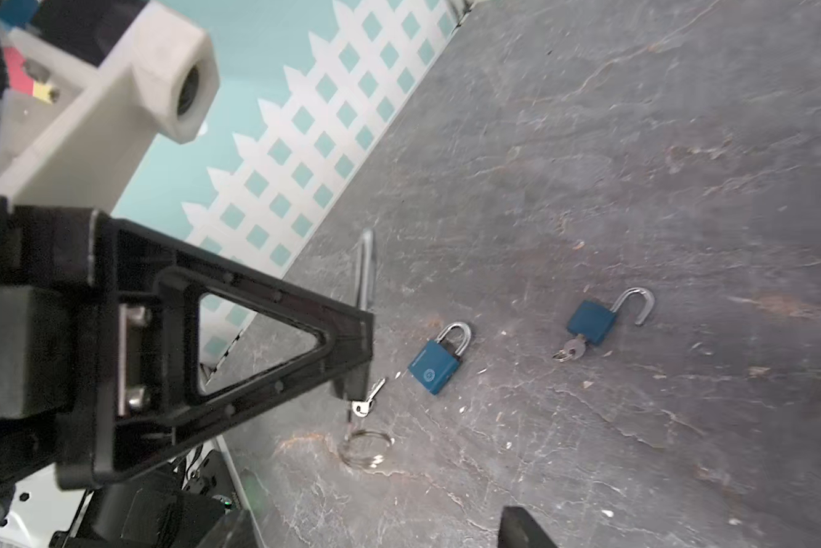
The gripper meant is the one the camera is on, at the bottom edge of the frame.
Operator: Am I to the right of the blue lock at (434, 365), meaning I should slide left?
Robot: no
Operator: How much does the wrist need to advance for the fingertips to be even with the blue lock at (434, 365)? I need it in centimeters.
Robot: 23.5 cm in the pointing direction.
